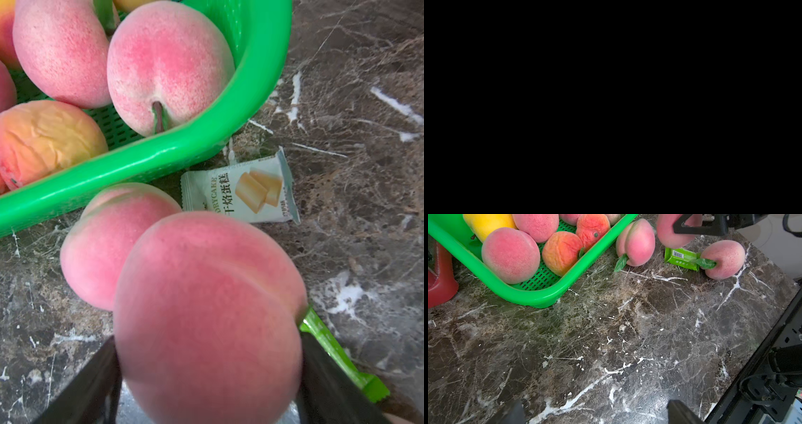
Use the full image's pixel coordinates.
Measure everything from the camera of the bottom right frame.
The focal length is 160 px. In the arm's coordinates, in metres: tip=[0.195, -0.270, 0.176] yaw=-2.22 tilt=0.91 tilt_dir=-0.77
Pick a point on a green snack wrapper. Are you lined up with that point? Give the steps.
Green snack wrapper: pixel (681, 258)
Going straight down, the gripper lands at: (576, 399)
Offset right in the picture ≈ 0.222 m
Offset up in the picture ≈ 0.265 m
Picture right, in the arm's axes = (cos(yaw), sin(yaw)) = (cos(-2.22), sin(-2.22)) = (-0.605, -0.797)
Picture up, in the arm's axes = (-sin(yaw), cos(yaw)) = (0.797, -0.605)
Move = offset right · picture right + offset up · picture up = 0.222 · (-0.605, -0.797) + 0.265 · (0.797, -0.605) = (0.077, -0.337) m
Goal = tip + move = (0.195, -0.270) + (0.077, -0.337) = (0.272, -0.607) m
Length of the move = √(0.077² + (-0.337)²) = 0.346 m
Lined up (within 0.02 m)? 0.346 ≥ 0.02, so no
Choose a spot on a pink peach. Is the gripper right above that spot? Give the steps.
Pink peach: pixel (666, 224)
Going straight down, the gripper lands at: (576, 399)
Offset right in the picture ≈ 0.139 m
Offset up in the picture ≈ 0.259 m
Picture right, in the arm's axes = (cos(yaw), sin(yaw)) = (cos(-2.22), sin(-2.22)) = (-0.605, -0.797)
Picture up, in the arm's axes = (-sin(yaw), cos(yaw)) = (0.797, -0.605)
Move = offset right · picture right + offset up · picture up = 0.139 · (-0.605, -0.797) + 0.259 · (0.797, -0.605) = (0.122, -0.267) m
Goal = tip + move = (0.195, -0.270) + (0.122, -0.267) = (0.317, -0.537) m
Length of the move = √(0.122² + (-0.267)²) = 0.294 m
Lined up (within 0.02 m)? 0.294 ≥ 0.02, so no
